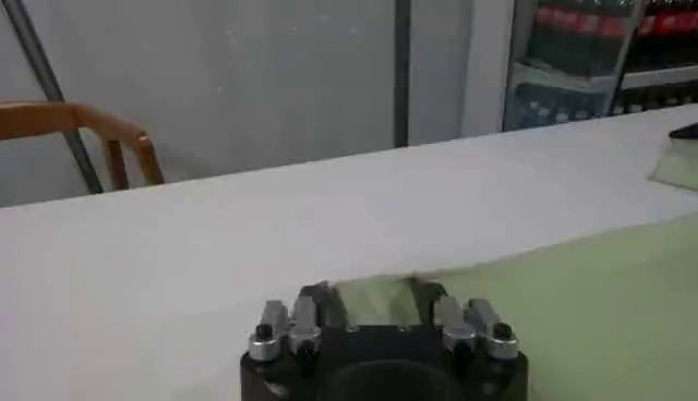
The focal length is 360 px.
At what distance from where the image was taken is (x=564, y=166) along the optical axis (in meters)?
0.383

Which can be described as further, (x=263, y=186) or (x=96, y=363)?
(x=263, y=186)

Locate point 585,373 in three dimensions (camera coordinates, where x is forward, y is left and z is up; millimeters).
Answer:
(180, -119, -85)

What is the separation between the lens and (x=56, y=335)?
0.723 ft

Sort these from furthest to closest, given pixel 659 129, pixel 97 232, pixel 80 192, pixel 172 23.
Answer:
pixel 80 192 > pixel 172 23 > pixel 659 129 > pixel 97 232

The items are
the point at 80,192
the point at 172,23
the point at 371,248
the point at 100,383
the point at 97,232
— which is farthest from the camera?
the point at 80,192

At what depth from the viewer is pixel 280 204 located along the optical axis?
1.128 ft

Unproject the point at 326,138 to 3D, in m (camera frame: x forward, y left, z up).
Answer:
(1.525, 0.100, 0.280)

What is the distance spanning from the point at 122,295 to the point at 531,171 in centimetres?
38.2

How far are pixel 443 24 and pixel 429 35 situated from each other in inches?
2.67

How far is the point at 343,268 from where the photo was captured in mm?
260

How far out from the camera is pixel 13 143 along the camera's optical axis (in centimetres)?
124.0

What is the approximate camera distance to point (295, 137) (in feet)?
4.882

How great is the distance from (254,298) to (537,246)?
0.209 metres

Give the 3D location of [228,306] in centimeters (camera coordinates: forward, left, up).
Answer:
(23.3, 7.9, -6.6)

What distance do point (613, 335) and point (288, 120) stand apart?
137.1 cm

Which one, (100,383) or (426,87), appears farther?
(426,87)

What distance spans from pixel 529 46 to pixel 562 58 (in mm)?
152

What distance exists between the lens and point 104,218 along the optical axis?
33.9cm

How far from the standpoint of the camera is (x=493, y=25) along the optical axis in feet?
4.274

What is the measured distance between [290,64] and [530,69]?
0.836 metres

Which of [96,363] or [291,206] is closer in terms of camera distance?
[96,363]

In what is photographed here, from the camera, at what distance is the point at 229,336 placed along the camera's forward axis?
0.698ft
